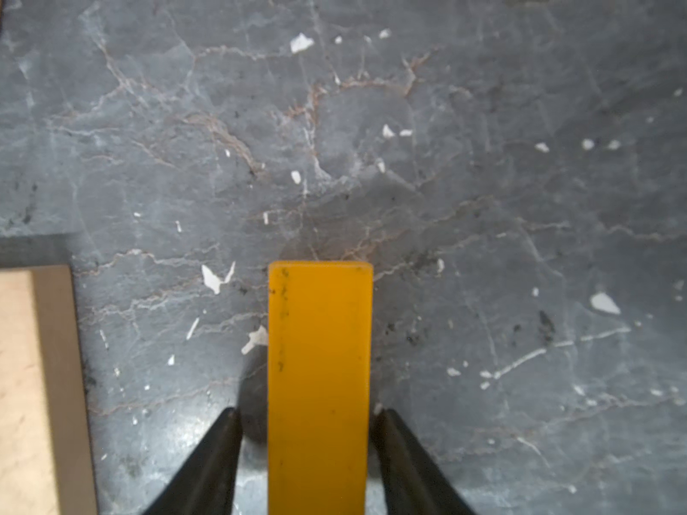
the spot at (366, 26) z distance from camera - 4 inches
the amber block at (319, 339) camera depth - 3 inches
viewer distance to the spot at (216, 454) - 3 inches
